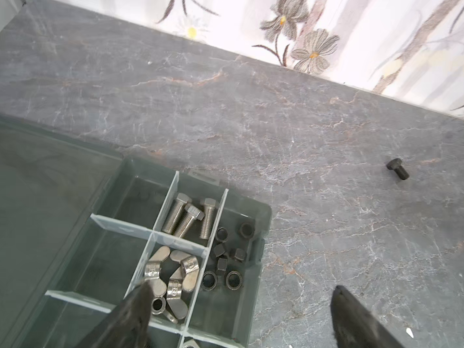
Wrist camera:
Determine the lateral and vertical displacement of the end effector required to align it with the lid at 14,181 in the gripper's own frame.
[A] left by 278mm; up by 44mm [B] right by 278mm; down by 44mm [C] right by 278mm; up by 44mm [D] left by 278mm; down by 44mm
D
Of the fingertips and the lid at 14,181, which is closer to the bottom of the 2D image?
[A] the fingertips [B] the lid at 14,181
A
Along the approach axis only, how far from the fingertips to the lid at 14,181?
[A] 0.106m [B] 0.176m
B
